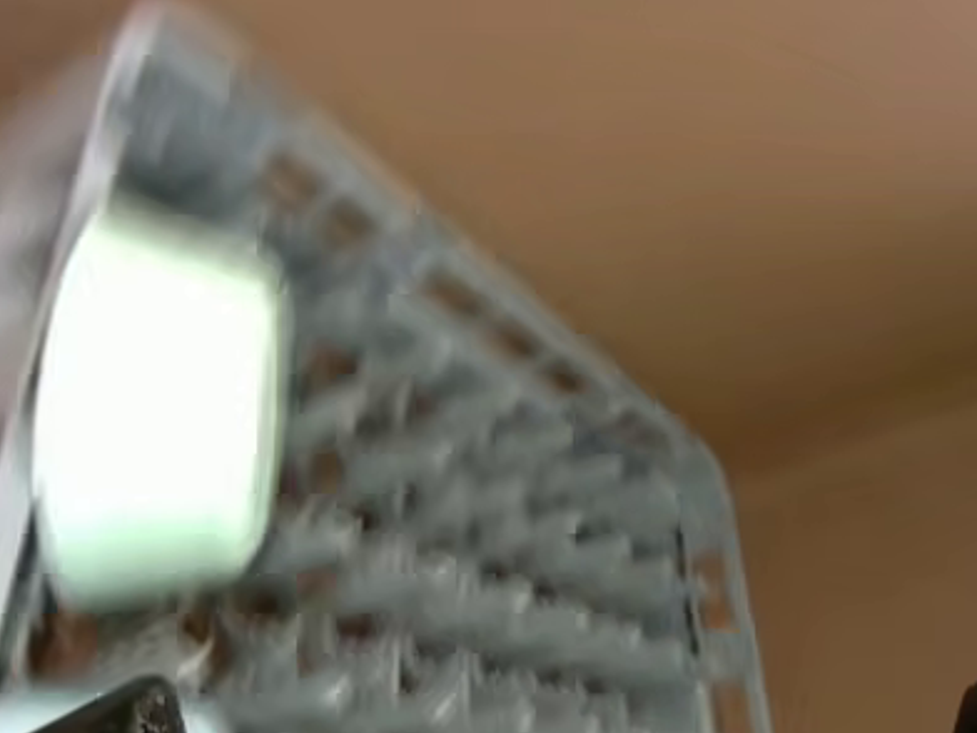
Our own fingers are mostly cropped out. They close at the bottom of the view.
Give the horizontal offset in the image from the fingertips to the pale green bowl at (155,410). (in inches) 4.2 in left.
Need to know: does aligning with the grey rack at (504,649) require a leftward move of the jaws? Yes.
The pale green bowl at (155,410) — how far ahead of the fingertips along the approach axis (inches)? 4.6 in.
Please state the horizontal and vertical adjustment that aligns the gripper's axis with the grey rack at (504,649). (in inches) 1.5 in left, 9.0 in down.
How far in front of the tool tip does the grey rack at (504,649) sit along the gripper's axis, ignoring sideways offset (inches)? 11.1 in.
